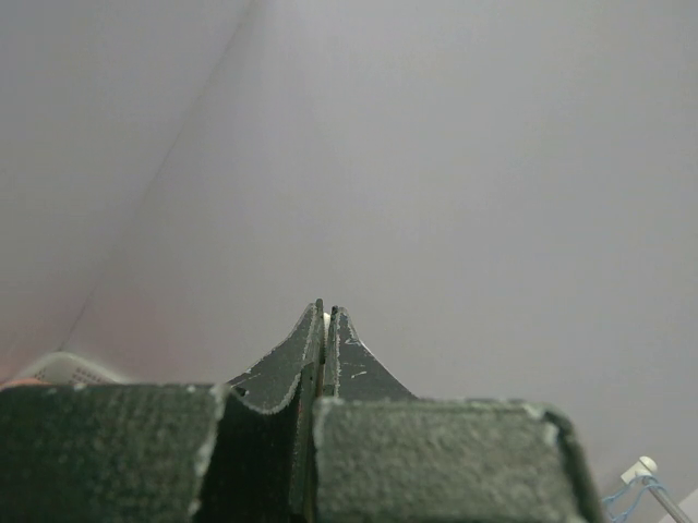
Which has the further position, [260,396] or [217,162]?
[217,162]

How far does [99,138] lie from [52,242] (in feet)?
0.505

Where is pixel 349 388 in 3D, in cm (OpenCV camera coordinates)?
(0.0, 2.3, 8.0)

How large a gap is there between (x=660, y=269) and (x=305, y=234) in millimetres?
611

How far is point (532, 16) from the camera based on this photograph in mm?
621

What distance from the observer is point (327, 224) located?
726mm

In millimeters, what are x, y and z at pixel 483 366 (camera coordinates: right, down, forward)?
(252, 190, 789)

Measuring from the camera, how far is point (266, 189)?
2.340 feet

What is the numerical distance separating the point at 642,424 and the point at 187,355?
880mm

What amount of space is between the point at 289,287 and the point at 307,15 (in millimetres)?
434

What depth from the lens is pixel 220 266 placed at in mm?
756

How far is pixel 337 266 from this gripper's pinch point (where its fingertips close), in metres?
0.597

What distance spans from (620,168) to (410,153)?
1.106 feet

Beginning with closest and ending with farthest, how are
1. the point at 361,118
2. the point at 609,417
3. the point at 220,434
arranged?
the point at 220,434 → the point at 361,118 → the point at 609,417

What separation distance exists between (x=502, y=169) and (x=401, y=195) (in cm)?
16.6

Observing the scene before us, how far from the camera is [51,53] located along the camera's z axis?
37.5 centimetres

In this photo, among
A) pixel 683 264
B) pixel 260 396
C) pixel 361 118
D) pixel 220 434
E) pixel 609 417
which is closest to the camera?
pixel 220 434

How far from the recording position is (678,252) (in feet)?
2.344

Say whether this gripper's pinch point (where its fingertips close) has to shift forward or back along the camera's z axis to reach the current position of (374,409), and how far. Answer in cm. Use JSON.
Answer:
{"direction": "back", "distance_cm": 11.6}

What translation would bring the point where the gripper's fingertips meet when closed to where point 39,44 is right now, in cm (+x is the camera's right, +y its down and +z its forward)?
(-25.5, -20.5, 21.0)

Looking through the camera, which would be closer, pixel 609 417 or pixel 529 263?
pixel 529 263

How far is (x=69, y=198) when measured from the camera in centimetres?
52.6

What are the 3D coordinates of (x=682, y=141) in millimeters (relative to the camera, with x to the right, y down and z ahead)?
(526, -194, 664)

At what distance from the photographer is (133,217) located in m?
0.732

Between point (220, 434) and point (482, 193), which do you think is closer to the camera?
point (220, 434)

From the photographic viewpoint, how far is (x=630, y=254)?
71.8 centimetres

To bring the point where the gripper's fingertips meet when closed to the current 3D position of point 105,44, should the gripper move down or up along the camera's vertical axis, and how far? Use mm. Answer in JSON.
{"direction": "up", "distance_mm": 241}
